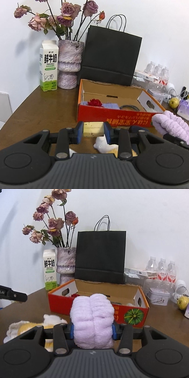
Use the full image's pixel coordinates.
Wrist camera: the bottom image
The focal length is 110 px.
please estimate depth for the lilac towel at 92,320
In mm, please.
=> Maybe 107 millimeters.
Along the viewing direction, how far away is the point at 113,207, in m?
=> Roughly 0.525 meters from the viewpoint.
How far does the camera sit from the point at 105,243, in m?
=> The point at 105,243 sits about 0.491 meters away.
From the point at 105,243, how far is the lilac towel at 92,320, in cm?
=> Estimated: 45.0 centimeters.
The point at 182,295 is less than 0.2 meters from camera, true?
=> no
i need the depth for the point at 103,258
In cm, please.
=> It's roughly 51.0 centimeters from the lens.
